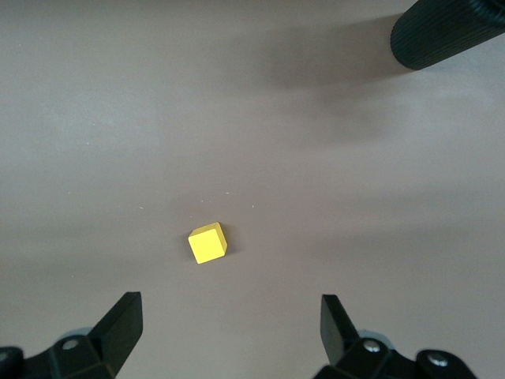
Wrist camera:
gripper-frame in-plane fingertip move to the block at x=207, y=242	left: 6 centimetres, down: 6 centimetres
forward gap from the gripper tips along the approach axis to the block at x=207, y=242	33 centimetres
